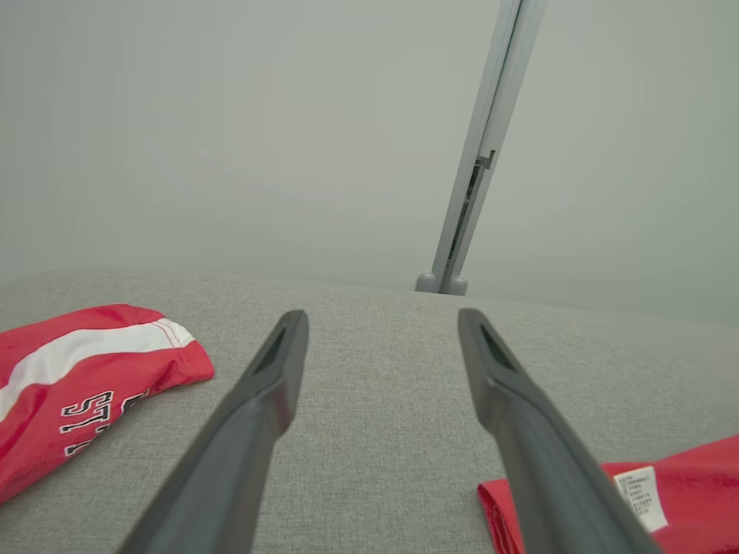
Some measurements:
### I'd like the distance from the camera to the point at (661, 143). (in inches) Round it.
approx. 27 inches

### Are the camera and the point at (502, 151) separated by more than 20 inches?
yep

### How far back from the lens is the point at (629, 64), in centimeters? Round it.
approx. 62 centimeters

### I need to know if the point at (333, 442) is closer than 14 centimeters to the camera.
nope

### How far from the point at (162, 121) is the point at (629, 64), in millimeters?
approx. 784 millimeters

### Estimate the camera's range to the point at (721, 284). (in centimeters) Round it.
approx. 84 centimeters

